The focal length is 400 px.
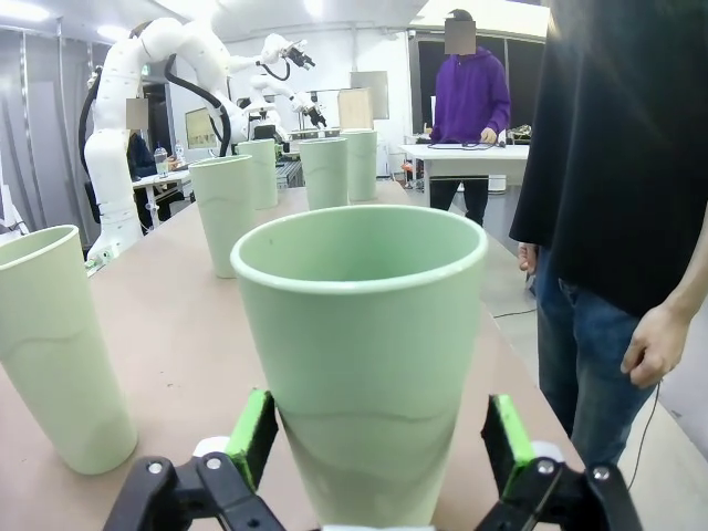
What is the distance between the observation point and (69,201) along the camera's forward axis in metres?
3.238

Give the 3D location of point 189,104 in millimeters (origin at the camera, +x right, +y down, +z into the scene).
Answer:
(-2253, -2392, 4721)

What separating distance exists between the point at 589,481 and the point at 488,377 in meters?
0.238

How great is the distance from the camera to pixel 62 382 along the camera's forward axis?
18.8 cm

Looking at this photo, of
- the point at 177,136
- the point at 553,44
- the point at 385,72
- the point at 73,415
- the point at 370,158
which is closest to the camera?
the point at 73,415

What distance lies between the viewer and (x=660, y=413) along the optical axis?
129.1 cm

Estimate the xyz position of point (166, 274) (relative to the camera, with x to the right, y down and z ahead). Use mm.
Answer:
(-296, -7, 575)

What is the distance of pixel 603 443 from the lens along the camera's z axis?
55.9cm

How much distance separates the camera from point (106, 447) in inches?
8.61

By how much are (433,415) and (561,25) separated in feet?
1.993

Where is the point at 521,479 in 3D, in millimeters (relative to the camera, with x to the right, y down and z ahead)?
(41, 49, 83)

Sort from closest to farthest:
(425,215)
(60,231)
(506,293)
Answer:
(425,215), (60,231), (506,293)

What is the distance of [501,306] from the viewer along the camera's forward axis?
2248 millimetres

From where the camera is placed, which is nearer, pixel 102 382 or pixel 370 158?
pixel 102 382

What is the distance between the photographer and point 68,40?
9.195 ft

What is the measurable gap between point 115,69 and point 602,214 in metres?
1.136

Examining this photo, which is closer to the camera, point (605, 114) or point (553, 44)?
point (605, 114)

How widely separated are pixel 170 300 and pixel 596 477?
1.666 ft

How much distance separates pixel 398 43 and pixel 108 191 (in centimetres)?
583.2

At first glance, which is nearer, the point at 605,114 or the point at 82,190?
the point at 605,114

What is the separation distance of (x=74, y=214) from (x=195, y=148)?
1.576m

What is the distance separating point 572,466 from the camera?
0.641 feet

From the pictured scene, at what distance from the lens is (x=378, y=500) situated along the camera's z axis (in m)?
0.141
